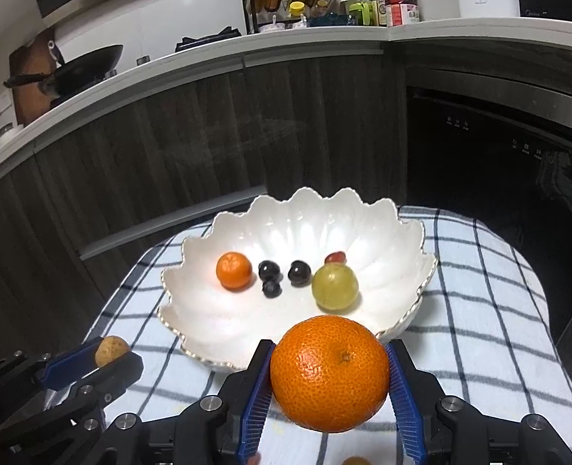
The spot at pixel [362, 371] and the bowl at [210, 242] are 32 centimetres apart.
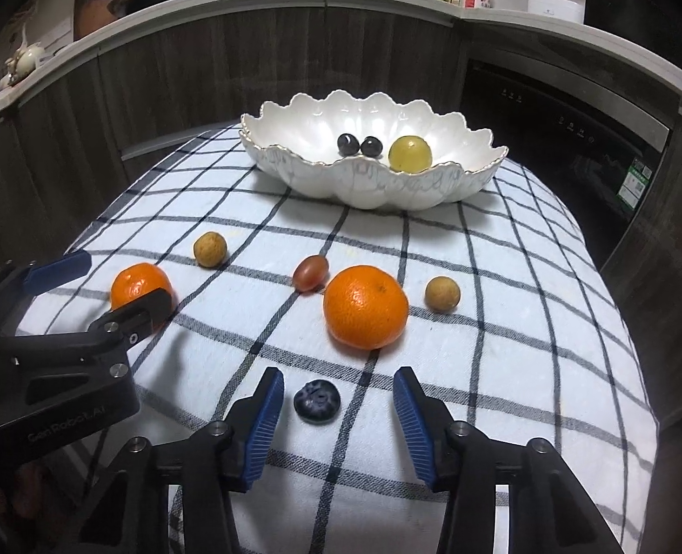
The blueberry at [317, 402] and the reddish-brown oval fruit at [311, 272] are 8 centimetres apart.
